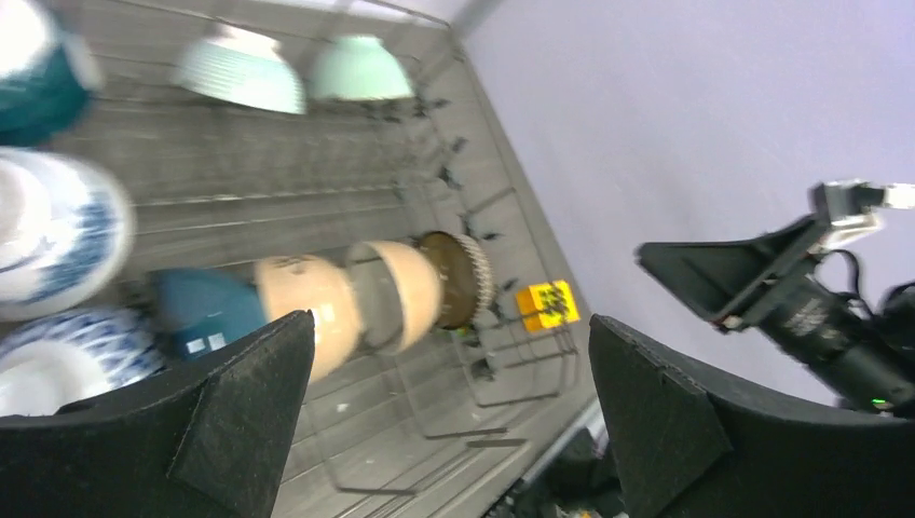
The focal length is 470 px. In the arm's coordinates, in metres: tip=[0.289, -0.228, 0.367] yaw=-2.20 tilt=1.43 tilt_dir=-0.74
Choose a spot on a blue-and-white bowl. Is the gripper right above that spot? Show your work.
Blue-and-white bowl: at (58, 272)
Going straight down, the gripper lands at: (189, 442)
Gap right in the image ≈ -0.118 m
Gap up in the image ≈ 0.077 m
Image right, in the arm's axes = (cos(yaw), sin(yaw)) = (cos(-2.20), sin(-2.20)) = (-0.589, -0.808)
Image up, in the arm's axes = (-sin(yaw), cos(yaw)) = (0.808, -0.589)
Move = gap right * image right + gap up * image up = -0.118 * (-0.589, -0.808) + 0.077 * (0.808, -0.589) = (0.132, 0.050) m
New position = tip + move = (0.289, -0.228) + (0.132, 0.050) = (0.421, -0.178) m
Length of the move = sqrt(0.132^2 + 0.050^2) = 0.141 m
Lined up (within 0.02 m)? 0.141 >= 0.02, so no
